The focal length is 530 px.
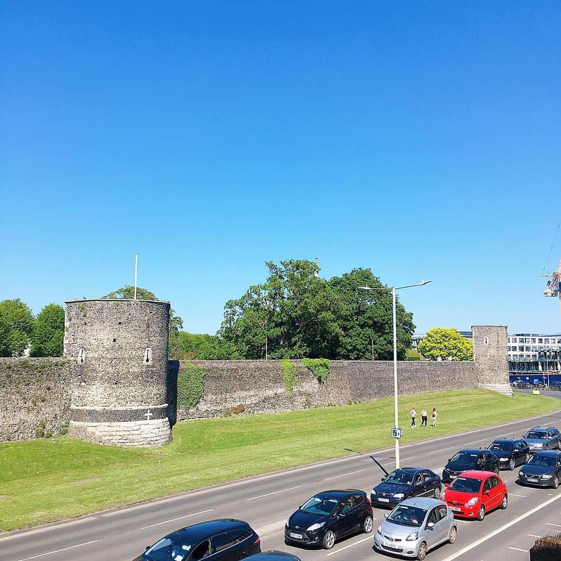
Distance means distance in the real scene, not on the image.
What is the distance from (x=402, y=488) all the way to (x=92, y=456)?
20391 millimetres

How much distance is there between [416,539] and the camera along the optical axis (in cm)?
1688

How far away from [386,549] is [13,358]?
28570mm

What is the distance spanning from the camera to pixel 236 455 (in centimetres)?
3581

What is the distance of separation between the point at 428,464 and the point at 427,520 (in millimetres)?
14952

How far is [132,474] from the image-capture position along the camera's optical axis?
98.7 feet

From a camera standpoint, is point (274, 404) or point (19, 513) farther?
point (274, 404)

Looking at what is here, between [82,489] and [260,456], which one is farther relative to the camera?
[260,456]

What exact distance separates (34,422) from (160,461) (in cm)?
927

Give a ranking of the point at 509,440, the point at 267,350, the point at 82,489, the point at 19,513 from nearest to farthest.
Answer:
the point at 19,513 → the point at 82,489 → the point at 509,440 → the point at 267,350

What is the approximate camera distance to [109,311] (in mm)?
37781

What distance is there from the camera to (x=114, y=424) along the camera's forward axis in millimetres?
36375

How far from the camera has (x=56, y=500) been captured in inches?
966

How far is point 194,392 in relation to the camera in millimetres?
45812

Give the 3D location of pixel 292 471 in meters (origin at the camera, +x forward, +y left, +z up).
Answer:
(30.78, -0.68, -11.11)

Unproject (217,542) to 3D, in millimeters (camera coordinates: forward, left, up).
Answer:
(15039, 1775, -7432)

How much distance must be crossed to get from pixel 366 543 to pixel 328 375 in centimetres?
4062

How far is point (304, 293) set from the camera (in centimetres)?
7031

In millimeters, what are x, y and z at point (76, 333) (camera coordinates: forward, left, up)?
(38219, 14694, -3837)

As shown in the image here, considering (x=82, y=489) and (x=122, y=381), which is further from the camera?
(x=122, y=381)

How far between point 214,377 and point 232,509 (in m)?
25.6

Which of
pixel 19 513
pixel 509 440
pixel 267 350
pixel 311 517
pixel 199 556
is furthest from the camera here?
pixel 267 350

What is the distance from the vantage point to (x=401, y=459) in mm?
33719
